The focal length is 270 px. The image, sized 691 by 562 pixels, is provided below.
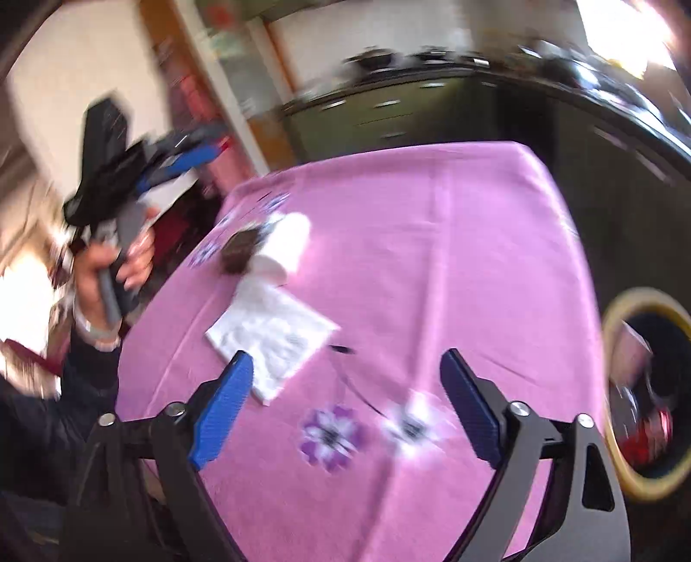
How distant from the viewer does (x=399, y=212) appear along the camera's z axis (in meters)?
0.301

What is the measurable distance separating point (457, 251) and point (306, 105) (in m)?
1.645

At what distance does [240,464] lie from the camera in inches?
5.96

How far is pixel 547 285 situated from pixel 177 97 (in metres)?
1.493

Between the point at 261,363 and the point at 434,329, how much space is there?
0.141 m

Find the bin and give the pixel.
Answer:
(617,389)

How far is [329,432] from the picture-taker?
0.510ft

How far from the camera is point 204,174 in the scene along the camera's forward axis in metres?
1.161

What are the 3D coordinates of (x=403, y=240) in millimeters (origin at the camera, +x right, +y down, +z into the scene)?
(61, -45, 264)

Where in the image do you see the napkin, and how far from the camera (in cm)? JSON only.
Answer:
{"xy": [272, 333], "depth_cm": 22.6}

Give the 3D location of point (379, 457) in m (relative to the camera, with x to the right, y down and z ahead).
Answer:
(0.022, 0.103, 0.135)

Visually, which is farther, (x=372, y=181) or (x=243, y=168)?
(x=243, y=168)

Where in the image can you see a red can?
(647,437)

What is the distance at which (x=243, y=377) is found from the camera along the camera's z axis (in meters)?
0.102

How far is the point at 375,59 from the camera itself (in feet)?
4.094

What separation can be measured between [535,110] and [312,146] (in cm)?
137.5

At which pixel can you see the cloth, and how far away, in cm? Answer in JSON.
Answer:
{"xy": [431, 238], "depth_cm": 25.3}

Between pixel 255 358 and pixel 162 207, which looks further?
pixel 162 207

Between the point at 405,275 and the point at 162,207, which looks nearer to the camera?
the point at 405,275

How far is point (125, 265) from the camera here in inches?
7.15

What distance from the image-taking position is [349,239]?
29.4cm
